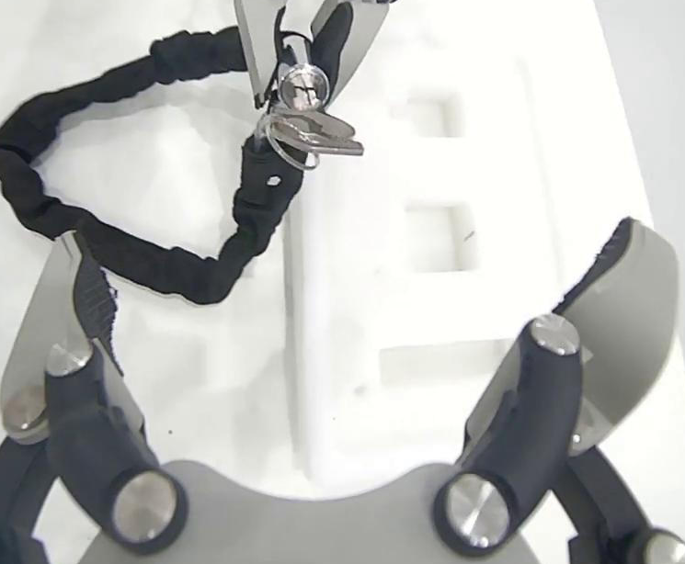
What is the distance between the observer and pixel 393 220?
296 millimetres

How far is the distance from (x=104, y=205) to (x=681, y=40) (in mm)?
1751

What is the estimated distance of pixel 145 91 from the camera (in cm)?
28.8

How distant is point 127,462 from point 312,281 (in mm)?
209

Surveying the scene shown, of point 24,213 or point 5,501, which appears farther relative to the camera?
point 24,213

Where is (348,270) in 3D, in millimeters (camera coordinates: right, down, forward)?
(3, -7, 286)

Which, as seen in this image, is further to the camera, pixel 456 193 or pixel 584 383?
pixel 456 193

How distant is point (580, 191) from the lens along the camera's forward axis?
0.365m

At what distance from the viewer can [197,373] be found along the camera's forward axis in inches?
11.54

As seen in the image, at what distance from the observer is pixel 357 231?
289 mm

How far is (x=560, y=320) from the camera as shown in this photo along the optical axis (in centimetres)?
8.6

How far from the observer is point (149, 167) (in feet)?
0.944

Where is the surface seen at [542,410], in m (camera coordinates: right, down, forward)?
(0.033, 0.021, 0.076)

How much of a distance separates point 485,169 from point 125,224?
25.4cm

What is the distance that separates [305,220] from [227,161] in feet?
0.255

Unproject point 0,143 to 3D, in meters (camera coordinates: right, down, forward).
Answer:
(-0.209, -0.082, 0.246)

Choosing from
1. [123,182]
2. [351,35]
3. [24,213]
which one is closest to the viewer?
[351,35]

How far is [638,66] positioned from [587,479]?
1.550 metres

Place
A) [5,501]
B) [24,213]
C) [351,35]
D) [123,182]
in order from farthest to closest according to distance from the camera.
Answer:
[123,182] → [24,213] → [351,35] → [5,501]

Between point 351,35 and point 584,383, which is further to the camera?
point 351,35

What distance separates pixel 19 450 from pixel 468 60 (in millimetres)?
347

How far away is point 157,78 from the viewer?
0.270 metres

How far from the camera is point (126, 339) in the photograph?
0.283 metres
